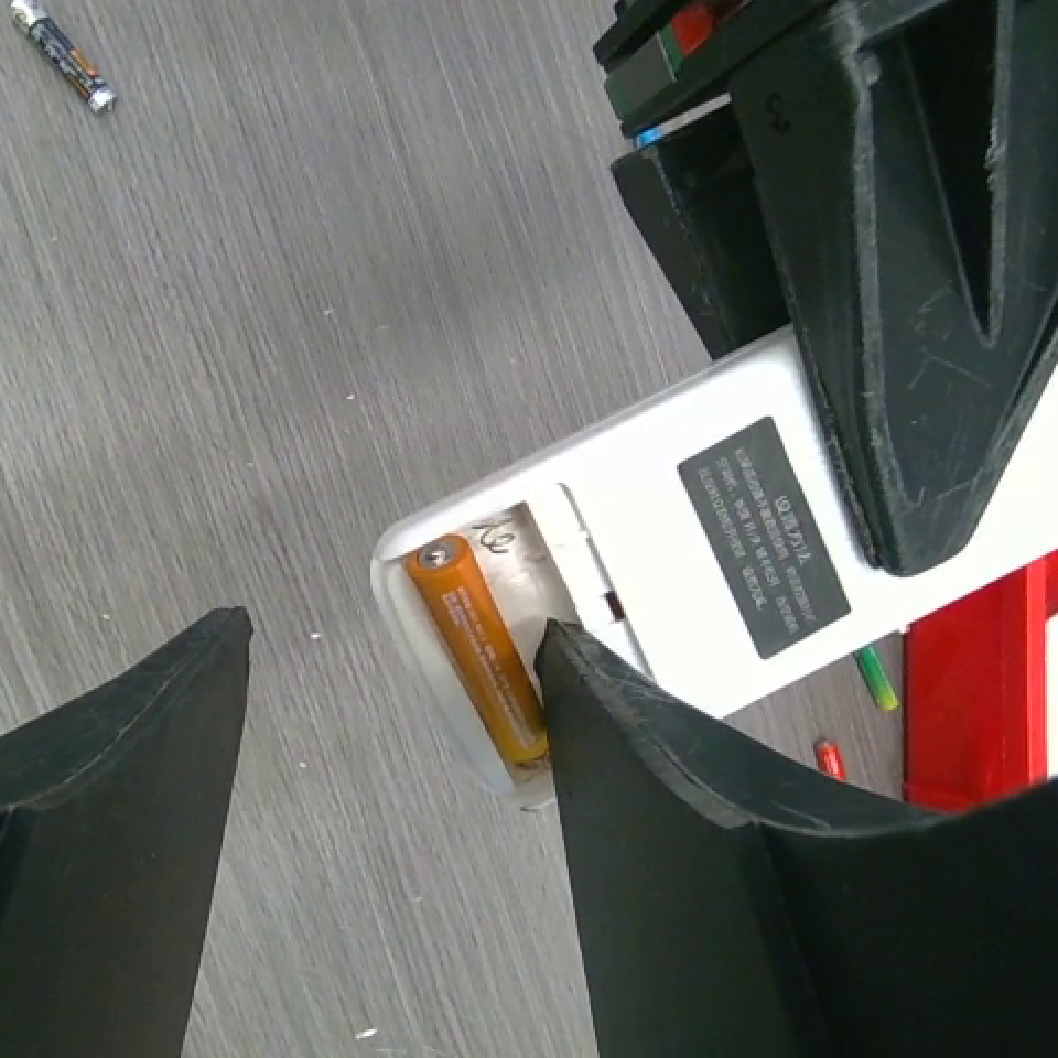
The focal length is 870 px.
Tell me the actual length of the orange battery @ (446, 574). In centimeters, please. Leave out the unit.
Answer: 4.1
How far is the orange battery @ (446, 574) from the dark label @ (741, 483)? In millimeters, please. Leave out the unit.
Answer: 47
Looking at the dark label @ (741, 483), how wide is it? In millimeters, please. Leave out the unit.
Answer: 16
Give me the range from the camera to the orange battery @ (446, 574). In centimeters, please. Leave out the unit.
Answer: 13.4
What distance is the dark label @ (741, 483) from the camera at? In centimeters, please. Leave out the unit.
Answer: 13.2
